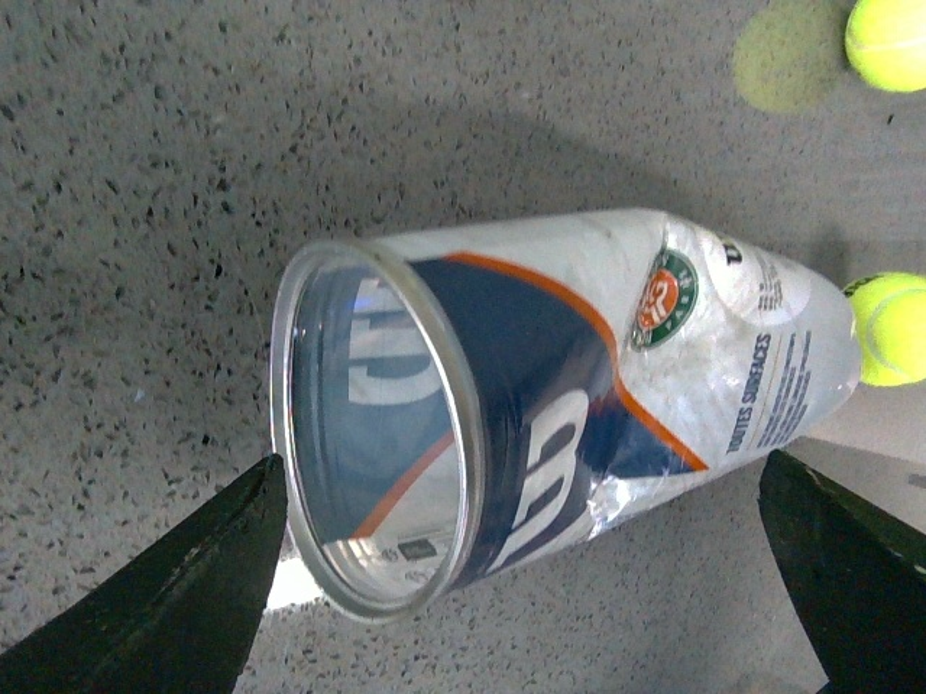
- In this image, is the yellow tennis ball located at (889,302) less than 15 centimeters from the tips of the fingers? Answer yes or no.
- No.
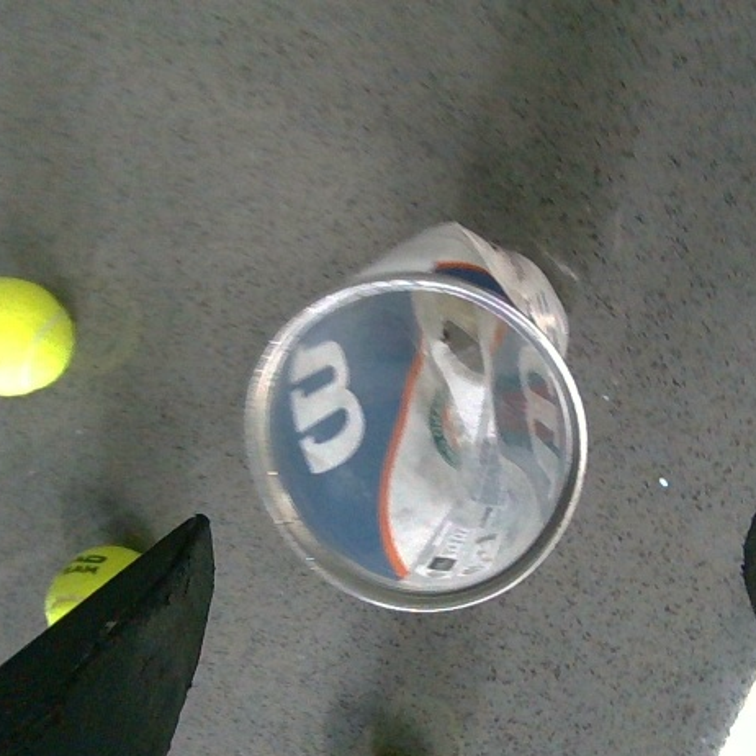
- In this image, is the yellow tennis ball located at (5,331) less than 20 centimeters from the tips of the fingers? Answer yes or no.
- No.
